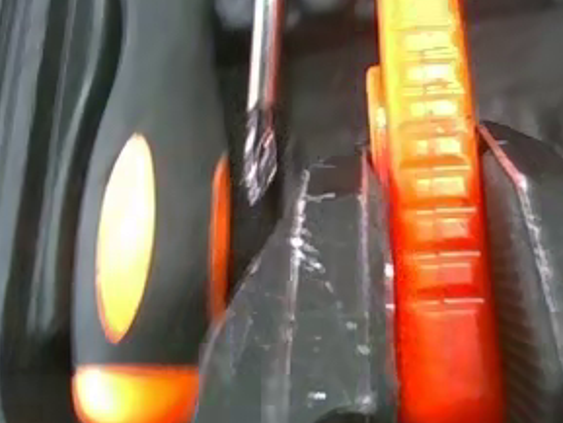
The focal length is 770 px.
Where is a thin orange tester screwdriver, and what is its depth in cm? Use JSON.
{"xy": [421, 106], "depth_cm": 9.1}
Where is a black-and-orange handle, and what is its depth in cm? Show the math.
Location: (152, 232)
Opposite edges: (86, 190), (228, 197)
Size in the image = √((228 − 86)² + (197 − 190)²) = 142 px
Physical size ≈ 2.3 cm
Depth = focal length × physical size ÷ size in the image = 770 × 2.3 ÷ 142 = 12.5 cm
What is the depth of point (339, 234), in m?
0.07
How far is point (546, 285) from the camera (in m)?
0.06
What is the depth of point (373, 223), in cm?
7.5
